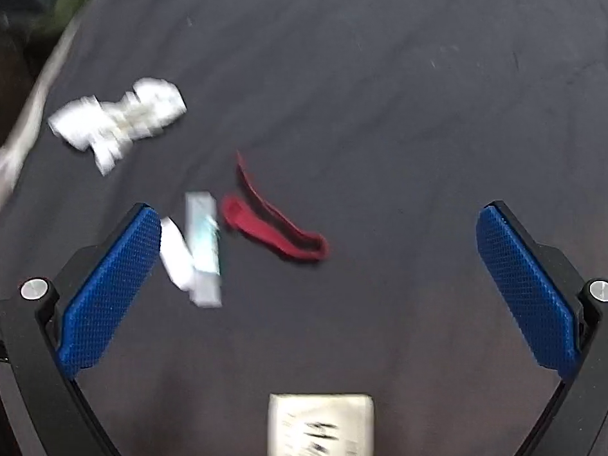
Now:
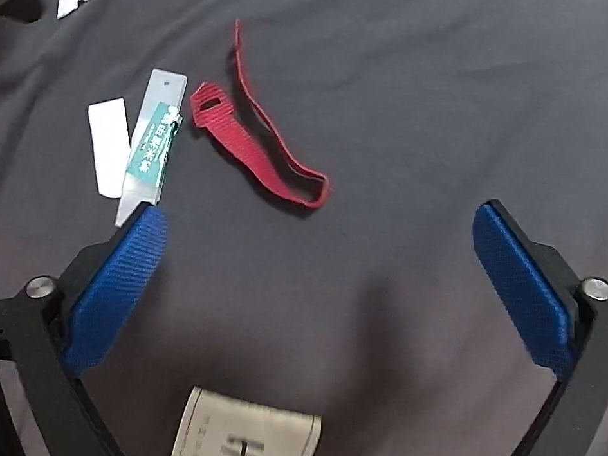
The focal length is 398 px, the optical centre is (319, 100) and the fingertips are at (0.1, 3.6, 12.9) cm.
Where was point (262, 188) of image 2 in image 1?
[284, 255]
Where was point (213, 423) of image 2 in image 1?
[293, 416]
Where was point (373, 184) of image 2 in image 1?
[356, 236]
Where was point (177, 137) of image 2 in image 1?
[220, 238]
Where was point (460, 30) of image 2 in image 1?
[394, 110]
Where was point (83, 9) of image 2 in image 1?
[120, 166]
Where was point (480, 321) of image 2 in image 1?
[456, 322]
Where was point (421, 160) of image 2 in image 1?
[385, 212]
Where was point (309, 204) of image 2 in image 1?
[318, 257]
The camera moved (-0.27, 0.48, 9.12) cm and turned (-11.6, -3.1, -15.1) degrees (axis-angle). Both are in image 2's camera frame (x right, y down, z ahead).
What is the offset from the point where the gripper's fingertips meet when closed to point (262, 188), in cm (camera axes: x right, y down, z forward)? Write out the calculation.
Match in image 1: (284, 255)
Lens distortion: too large to triangulate
Depth ≈ 17.2 cm
Right of the camera = (x - centre x) · depth / focal length = (262 - 319) · 17.2 / 398 = -2.5 cm
Down from the camera = (y - centre y) · depth / focal length = (188 - 100) · 17.2 / 398 = 3.8 cm
Offset = (right, down, depth) - fingertips = (-2.5, 3.8, 17.2) - (0.1, 3.6, 12.9) = (-2.6, 0.2, 4.3) cm
Between the fingers? no
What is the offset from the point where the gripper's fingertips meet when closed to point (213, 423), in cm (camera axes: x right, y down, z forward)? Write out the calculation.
Match in image 1: (293, 416)
Lens distortion: significant, but it mostly cancels in the depth
Corrected for the turn = (293, 416) rotated by (11.6, 3.1, 15.1) degrees = (255, 289)
Parallax in y = 289 - 423 = -134 px
Pixels from centre = 289 - 100 = 189 px
Depth = (focal length · move down - pixels from centre · move ahead) / parallax = (398 · 0.48 - 189 · 9.12) / (-134) = (191.04 - 1723.68) / (-134) = -1532.64 / (-134) = 11.4 cm
Right of the camera ≈ -4.2 cm
Down from the camera ≈ 12.8 cm
Offset = (right, down, depth) - fingertips = (-4.2, 12.8, 11.4) - (0.1, 3.6, 12.9) = (-4.3, 9.2, -1.5) cm
Between the fingers? no
